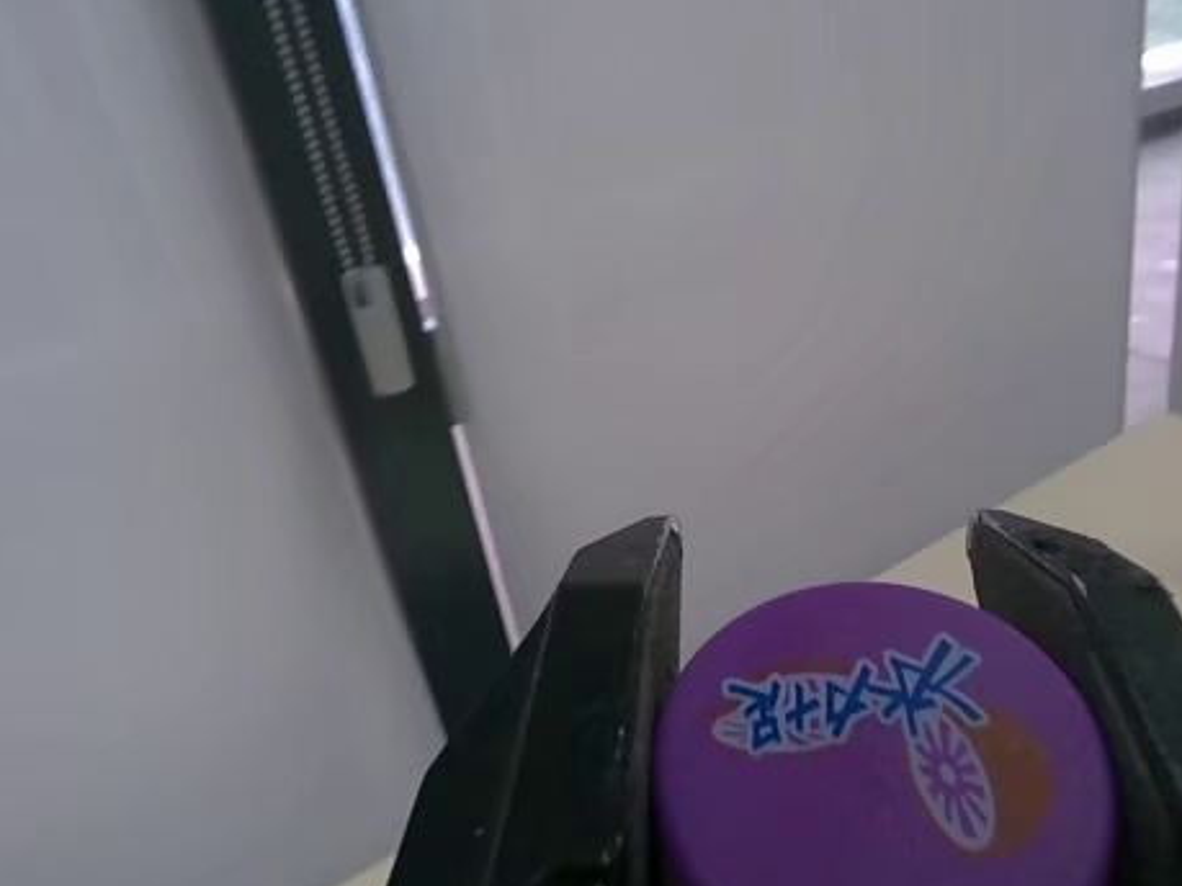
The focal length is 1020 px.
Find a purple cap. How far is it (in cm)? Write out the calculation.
Location: (887, 781)
Edges: (657, 824), (1113, 824)
Size in the image = 1113 - 657 = 456 px
Actual size: about 2.9 cm
Distance = focal length * actual size / size in the image = 1020 * 2.9 / 456 = 6.5 cm
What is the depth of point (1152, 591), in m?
0.077
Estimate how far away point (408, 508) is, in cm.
64.8
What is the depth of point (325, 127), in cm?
55.8
